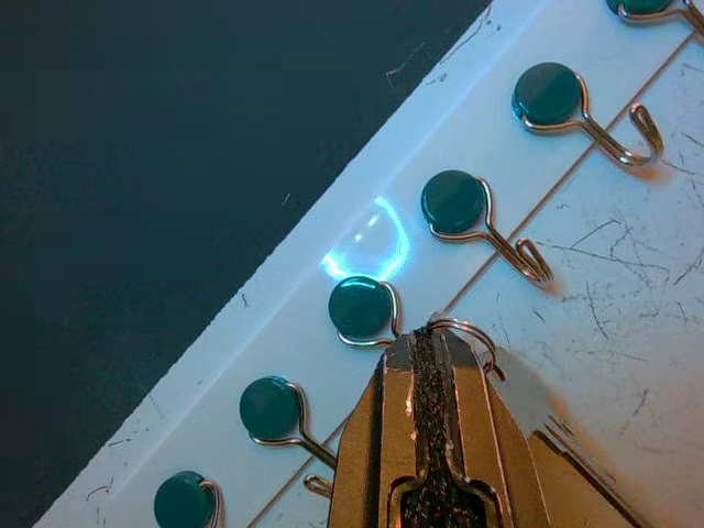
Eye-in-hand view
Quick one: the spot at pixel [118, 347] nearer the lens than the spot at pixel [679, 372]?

no

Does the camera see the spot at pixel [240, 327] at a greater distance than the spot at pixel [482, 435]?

yes

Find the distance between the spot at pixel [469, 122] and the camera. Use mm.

Roughly 144 millimetres.

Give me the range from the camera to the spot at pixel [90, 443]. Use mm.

That's 160 millimetres.

